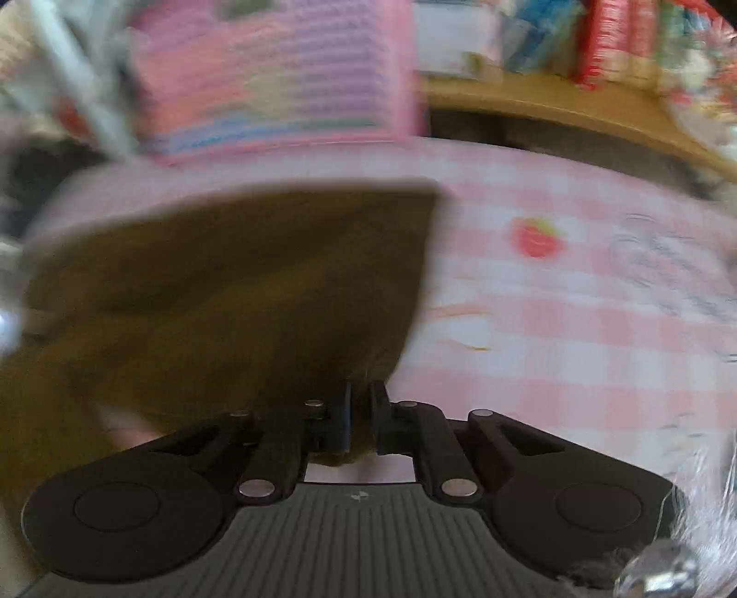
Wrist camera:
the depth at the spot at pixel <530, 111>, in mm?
Looks like 256 mm.
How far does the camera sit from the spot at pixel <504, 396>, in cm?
Maybe 16.1 cm.
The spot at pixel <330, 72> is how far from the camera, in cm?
It's 25.5 cm away.
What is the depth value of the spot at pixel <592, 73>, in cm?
Estimated at 25.8 cm.
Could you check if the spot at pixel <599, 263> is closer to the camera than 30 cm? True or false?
True
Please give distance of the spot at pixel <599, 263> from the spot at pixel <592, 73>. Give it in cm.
It's about 27.0 cm.
